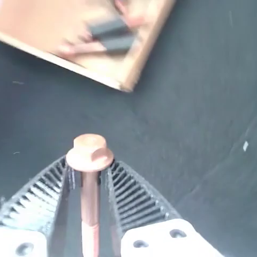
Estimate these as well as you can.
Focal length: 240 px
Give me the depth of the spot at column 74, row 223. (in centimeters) The spot at column 74, row 223 appears at a camera distance of 26.2 cm.
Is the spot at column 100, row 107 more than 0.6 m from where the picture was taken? no
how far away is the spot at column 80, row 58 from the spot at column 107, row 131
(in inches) In the real scene, the spot at column 107, row 131 and the spot at column 80, row 58 are separated by 3.0 in, point to point.
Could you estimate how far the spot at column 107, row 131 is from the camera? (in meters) Relative to the camera, the spot at column 107, row 131 sits at a depth of 0.244 m.
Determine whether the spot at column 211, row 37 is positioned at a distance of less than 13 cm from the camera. no
